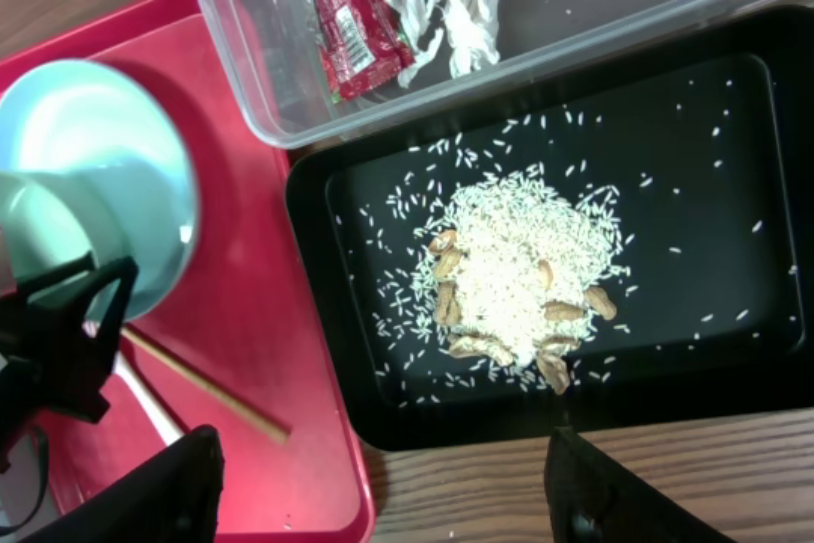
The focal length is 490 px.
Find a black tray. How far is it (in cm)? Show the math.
Position in the image: (751, 74)
Edge pixels: (551, 79), (652, 422)
Size in pixels = sqrt((652 - 551)^2 + (422 - 79)^2) = 358 px
True size: about 19.7 cm
Distance from the camera = focal length * true size / size in pixels = 490 * 19.7 / 358 = 27.0 cm
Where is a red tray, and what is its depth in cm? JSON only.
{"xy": [234, 322], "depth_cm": 35.6}
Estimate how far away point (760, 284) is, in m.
0.264
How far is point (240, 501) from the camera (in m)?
0.390
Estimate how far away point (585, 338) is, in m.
0.293
